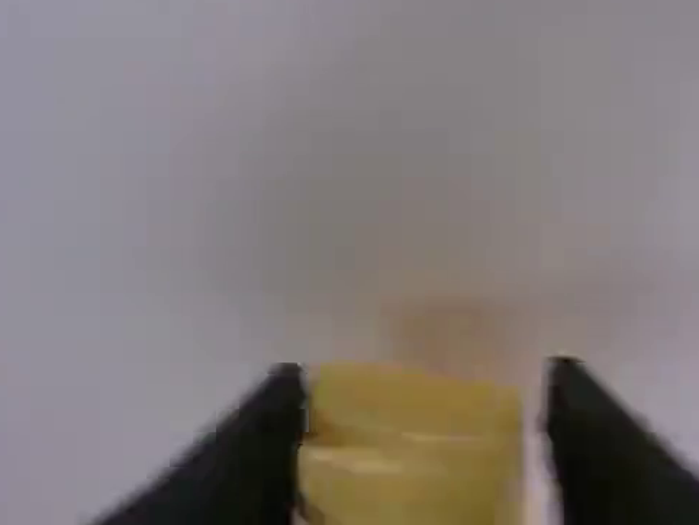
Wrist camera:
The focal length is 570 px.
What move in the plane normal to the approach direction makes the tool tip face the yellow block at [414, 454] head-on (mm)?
left by 3 mm, down by 9 mm

